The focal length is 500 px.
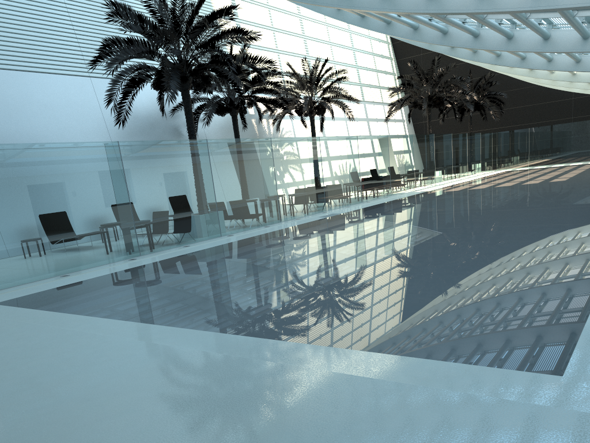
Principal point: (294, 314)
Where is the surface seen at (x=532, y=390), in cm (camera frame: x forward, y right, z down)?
(334, 158, 50)

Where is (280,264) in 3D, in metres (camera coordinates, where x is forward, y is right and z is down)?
(9.14, -0.27, -0.92)

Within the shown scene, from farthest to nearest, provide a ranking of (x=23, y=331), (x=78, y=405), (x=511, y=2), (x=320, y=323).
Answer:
(x=511, y=2)
(x=23, y=331)
(x=320, y=323)
(x=78, y=405)

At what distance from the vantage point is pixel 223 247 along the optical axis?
40.7ft

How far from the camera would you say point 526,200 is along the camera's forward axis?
15017 millimetres

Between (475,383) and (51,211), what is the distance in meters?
9.56

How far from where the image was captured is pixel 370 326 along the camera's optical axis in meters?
5.08

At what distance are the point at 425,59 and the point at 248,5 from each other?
717 inches

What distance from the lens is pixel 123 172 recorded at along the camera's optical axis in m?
11.6

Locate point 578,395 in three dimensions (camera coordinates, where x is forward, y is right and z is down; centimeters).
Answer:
(320, 181, 51)

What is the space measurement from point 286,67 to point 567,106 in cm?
2024

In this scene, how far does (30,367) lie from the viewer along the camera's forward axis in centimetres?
490

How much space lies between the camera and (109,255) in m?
11.4

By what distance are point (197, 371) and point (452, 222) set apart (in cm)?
947

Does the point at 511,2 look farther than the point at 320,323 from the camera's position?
Yes

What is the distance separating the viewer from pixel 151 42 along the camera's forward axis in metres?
13.4

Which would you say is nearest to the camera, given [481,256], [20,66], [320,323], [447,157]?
[320,323]

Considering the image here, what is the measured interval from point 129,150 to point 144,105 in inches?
389

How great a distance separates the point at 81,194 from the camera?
1078 cm

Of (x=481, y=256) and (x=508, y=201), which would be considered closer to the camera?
(x=481, y=256)

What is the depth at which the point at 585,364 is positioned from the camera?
12.0ft

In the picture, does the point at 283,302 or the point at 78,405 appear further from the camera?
the point at 283,302

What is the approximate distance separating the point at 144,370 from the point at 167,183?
30.2 ft
